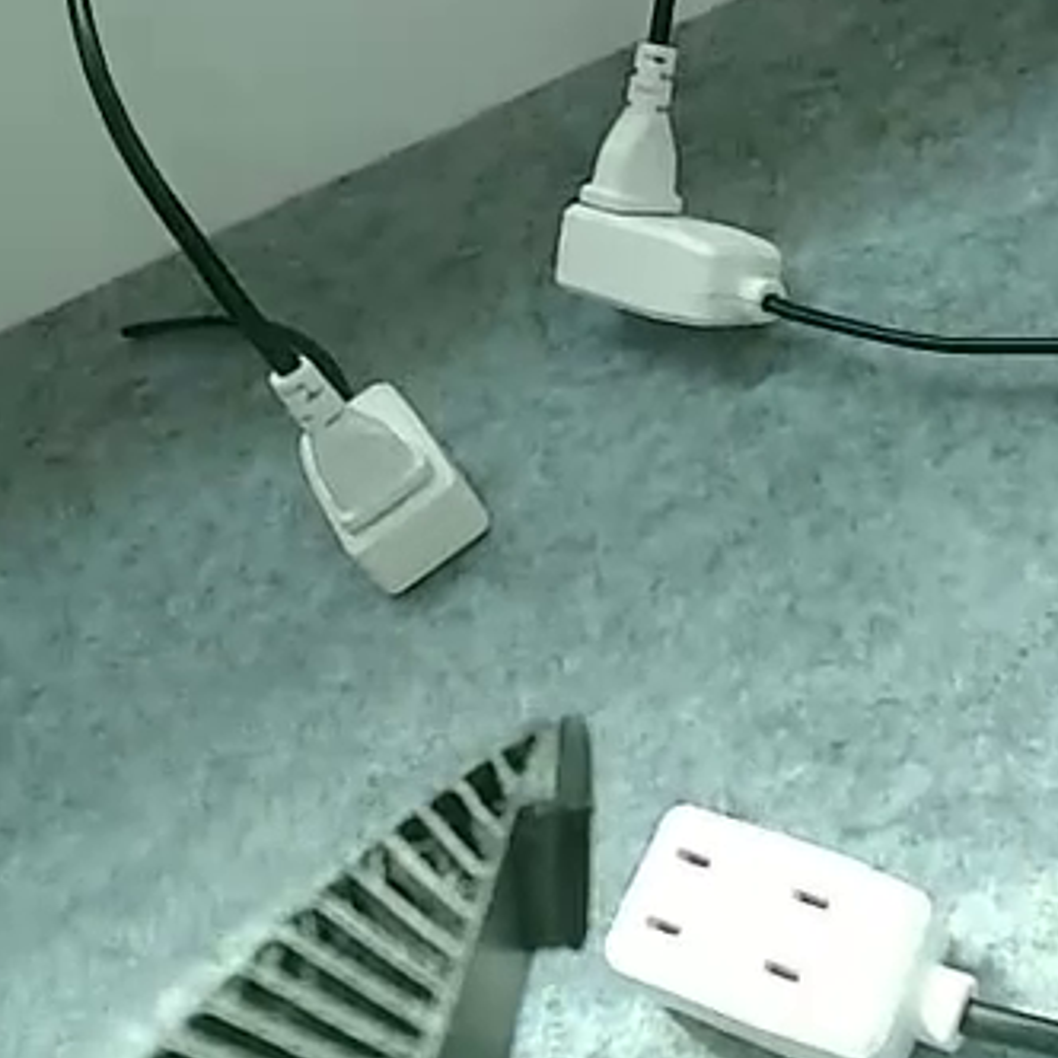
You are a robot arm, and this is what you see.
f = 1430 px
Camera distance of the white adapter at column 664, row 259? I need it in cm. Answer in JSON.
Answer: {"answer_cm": 31.6}
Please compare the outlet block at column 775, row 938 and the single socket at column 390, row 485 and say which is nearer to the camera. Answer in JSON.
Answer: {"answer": "outlet block"}
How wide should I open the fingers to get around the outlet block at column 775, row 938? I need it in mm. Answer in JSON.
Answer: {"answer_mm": 31}
